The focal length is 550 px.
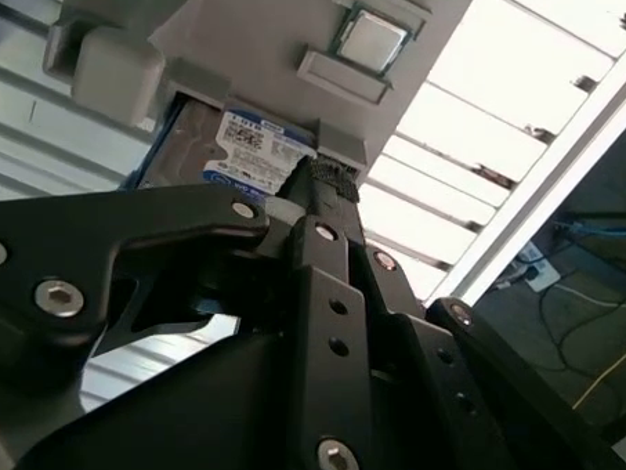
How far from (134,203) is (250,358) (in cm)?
3.6

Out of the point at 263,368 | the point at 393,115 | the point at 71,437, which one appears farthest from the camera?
the point at 393,115

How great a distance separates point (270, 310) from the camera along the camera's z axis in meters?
0.113

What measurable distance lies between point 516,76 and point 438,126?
56mm

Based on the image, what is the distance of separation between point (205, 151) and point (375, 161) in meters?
0.142

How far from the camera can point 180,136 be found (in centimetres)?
26.9

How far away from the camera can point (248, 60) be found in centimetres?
33.2

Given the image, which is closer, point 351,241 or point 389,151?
point 351,241

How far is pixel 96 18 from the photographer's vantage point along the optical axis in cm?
31.8

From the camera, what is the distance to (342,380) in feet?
0.264

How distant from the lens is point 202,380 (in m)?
0.078

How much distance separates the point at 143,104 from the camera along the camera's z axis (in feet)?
0.678

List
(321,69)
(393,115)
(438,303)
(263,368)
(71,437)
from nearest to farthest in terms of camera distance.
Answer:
(71,437)
(263,368)
(438,303)
(321,69)
(393,115)

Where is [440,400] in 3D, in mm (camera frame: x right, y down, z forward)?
(20, 26, 87)

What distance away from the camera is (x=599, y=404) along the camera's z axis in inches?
68.34

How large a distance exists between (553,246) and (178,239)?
143.5 centimetres

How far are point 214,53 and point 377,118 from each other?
11.0 cm

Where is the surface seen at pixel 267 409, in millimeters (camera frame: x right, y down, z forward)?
(-7, 25, 79)

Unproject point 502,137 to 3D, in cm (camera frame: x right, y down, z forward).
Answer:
(12.6, -6.5, 37.1)

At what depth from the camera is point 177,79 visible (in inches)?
12.14

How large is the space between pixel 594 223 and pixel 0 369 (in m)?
1.441

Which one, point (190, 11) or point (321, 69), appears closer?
point (190, 11)

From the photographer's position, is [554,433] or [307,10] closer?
[554,433]
